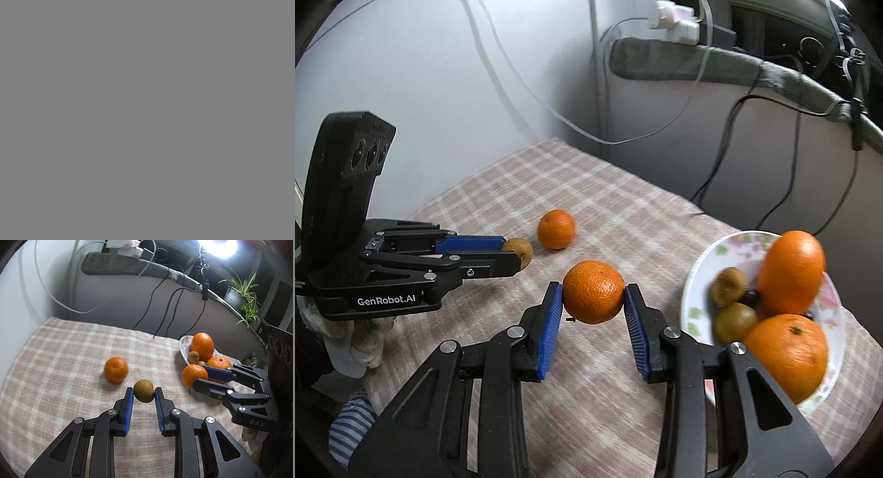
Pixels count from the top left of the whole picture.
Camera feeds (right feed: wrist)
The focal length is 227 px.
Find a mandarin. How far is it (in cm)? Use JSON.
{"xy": [593, 291], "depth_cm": 11.1}
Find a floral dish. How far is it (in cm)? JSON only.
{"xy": [699, 272], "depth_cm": 15.8}
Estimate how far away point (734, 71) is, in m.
0.206
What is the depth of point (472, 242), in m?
0.159
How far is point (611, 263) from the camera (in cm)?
20.9
